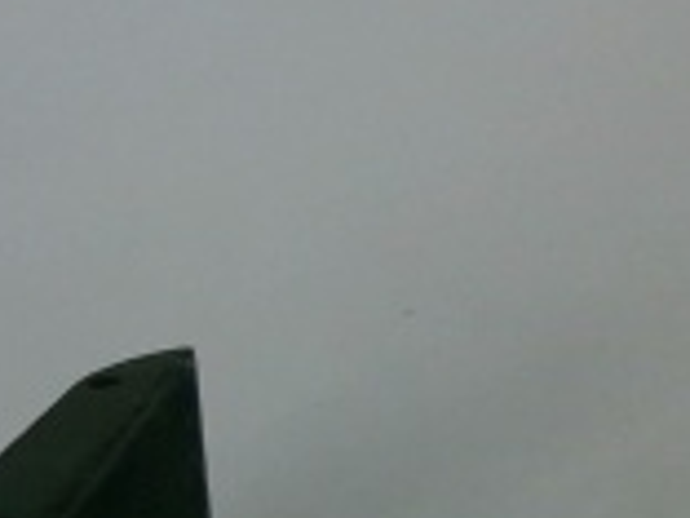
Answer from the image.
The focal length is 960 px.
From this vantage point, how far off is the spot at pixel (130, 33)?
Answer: 30.6 cm.
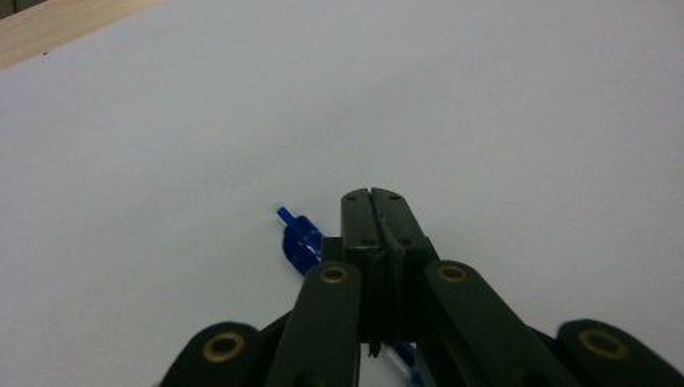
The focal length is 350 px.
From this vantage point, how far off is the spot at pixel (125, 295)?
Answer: 14.0 cm.
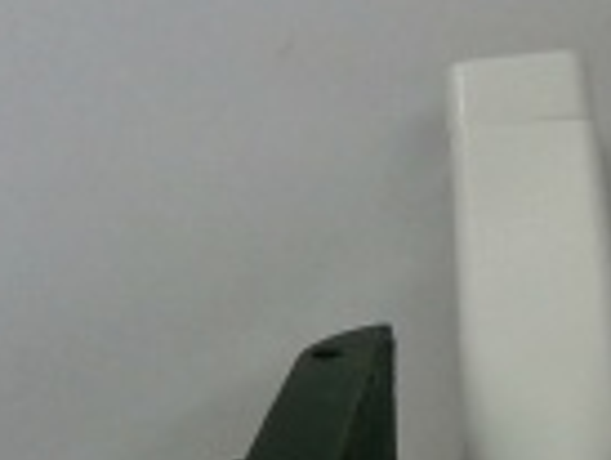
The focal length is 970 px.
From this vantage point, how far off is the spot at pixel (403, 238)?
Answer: 14.6 cm.
